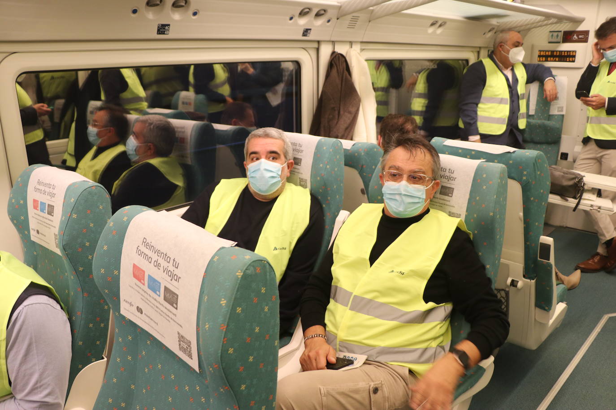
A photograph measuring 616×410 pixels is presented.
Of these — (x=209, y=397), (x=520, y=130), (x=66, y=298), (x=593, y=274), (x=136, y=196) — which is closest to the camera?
(x=209, y=397)

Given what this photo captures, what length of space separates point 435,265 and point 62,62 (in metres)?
1.92

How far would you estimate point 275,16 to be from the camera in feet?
10.1

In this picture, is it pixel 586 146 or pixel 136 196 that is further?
pixel 586 146

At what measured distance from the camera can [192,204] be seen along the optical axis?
2.71 meters

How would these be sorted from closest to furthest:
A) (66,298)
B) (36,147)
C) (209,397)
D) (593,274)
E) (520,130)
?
(209,397) < (66,298) < (36,147) < (593,274) < (520,130)

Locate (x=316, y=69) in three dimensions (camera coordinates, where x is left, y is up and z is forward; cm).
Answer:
(-7, 101, 370)

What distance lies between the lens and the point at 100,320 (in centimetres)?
188

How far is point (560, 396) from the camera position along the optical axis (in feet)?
8.75

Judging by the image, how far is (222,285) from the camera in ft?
3.19

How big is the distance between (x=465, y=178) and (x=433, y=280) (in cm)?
48

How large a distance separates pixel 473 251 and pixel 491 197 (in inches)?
9.5

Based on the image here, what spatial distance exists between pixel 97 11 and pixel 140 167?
0.88 metres

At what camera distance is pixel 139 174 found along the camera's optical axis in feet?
9.45

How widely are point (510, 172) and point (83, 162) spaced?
2.21 metres

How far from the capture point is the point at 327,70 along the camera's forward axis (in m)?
3.71

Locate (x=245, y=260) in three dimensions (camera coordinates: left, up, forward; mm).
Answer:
(125, -111, 985)

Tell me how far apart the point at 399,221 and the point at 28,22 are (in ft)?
5.90

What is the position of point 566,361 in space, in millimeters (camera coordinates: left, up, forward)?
(-1553, -940, 2980)

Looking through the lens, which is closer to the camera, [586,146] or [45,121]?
[45,121]

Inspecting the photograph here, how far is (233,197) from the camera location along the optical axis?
265cm

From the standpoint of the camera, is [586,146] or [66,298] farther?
[586,146]

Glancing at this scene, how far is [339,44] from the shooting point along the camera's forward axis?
12.3 ft
